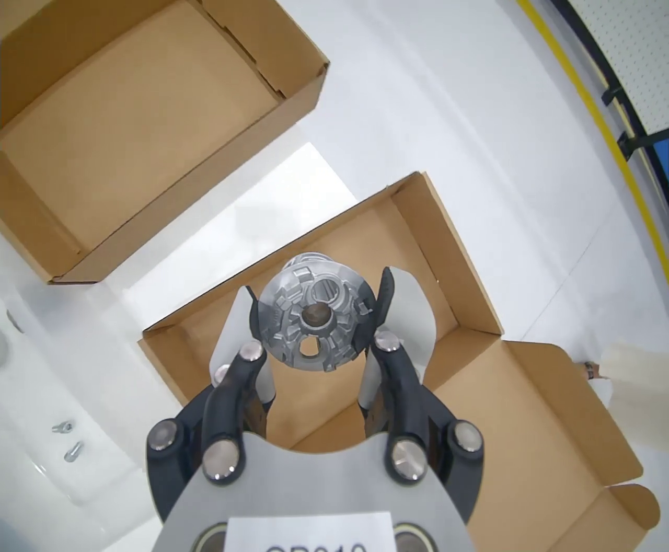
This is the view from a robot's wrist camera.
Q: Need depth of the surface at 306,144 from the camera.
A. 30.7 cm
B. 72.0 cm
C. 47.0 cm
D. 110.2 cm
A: A
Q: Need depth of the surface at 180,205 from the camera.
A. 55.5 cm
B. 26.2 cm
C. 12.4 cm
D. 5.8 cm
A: B
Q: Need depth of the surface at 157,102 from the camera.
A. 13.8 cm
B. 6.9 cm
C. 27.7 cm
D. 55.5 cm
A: C
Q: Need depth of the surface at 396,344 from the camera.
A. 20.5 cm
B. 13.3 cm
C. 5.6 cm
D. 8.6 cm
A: D
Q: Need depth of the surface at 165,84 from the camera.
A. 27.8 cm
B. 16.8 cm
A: A
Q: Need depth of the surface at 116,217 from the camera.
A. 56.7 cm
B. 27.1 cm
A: B
